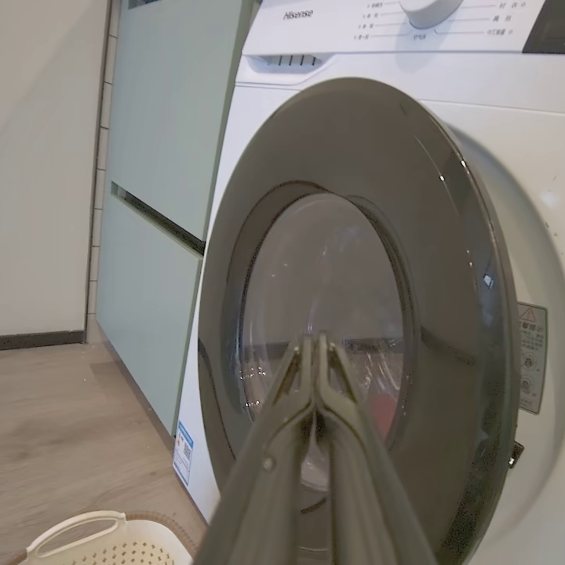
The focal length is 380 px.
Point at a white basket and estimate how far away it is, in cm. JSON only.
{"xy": [136, 542], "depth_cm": 53.7}
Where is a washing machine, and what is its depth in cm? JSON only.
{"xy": [513, 201], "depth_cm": 29.8}
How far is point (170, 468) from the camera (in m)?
0.830
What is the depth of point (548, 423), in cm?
29.3
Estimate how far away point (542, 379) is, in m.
0.296
